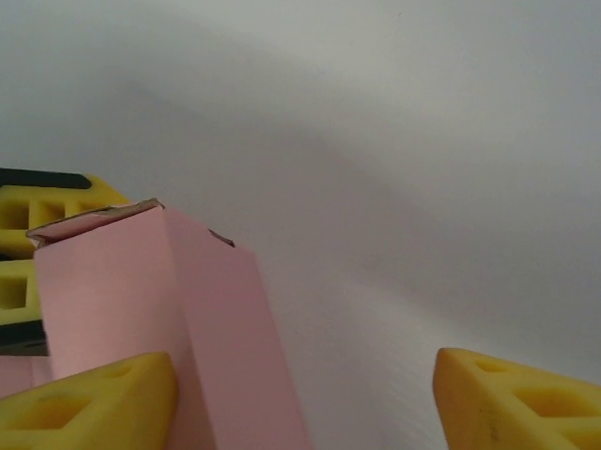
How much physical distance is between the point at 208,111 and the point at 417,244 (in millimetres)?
137

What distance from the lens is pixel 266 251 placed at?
19.8 cm

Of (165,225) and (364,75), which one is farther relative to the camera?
(364,75)

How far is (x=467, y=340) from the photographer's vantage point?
0.172 metres

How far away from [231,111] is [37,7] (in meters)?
0.176

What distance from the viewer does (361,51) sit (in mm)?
211

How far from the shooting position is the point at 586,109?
0.182 m

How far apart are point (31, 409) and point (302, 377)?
0.130 metres

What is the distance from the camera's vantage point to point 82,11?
257 millimetres

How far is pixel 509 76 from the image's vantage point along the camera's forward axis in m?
0.192

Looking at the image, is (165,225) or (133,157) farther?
(133,157)

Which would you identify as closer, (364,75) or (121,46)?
(364,75)

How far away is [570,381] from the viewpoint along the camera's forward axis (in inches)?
2.89

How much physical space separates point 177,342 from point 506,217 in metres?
0.154

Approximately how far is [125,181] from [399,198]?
15.4 centimetres

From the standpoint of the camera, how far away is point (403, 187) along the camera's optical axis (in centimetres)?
19.1

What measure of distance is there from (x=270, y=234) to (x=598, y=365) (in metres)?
0.154

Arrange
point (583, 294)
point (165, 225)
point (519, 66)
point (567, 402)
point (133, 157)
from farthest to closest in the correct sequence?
point (133, 157) > point (519, 66) > point (583, 294) > point (165, 225) > point (567, 402)

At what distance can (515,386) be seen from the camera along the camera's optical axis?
0.236ft

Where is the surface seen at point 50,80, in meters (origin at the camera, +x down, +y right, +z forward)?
(-0.095, -0.164, 0.250)

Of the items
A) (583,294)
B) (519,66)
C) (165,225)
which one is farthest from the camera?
(519,66)

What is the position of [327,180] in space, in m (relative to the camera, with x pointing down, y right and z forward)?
(-0.023, 0.014, 0.199)

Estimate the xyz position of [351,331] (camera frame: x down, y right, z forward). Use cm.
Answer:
(5.0, 2.4, 18.2)
